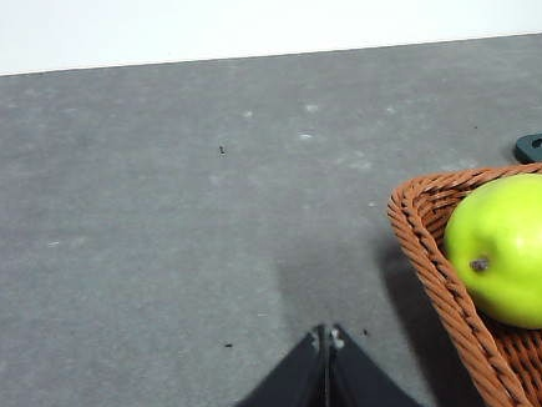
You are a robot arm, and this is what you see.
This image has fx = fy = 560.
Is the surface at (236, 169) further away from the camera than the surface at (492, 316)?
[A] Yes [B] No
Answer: [A]
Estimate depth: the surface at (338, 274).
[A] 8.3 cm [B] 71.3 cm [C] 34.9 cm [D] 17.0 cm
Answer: [C]
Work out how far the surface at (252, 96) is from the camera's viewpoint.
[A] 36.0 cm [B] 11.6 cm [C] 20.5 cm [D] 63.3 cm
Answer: [D]
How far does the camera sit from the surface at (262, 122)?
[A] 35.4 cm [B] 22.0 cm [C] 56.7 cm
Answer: [C]
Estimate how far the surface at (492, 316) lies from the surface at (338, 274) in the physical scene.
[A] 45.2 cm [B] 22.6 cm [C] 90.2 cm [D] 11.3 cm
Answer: [D]
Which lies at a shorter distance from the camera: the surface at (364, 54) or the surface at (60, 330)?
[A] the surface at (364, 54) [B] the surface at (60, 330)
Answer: [B]
